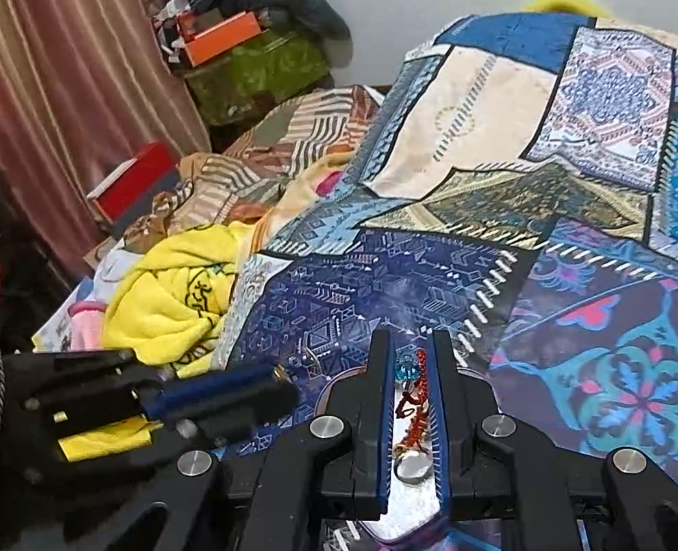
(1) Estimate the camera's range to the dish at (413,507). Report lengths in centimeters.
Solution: 17.6 centimeters
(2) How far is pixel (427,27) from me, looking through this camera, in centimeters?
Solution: 131.6 centimeters
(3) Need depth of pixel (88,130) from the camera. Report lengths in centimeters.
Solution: 149.0 centimeters
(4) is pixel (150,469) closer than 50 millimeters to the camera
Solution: No
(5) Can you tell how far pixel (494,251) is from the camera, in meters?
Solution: 0.275 meters
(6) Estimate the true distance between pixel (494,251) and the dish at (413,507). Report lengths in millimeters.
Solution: 176 millimeters
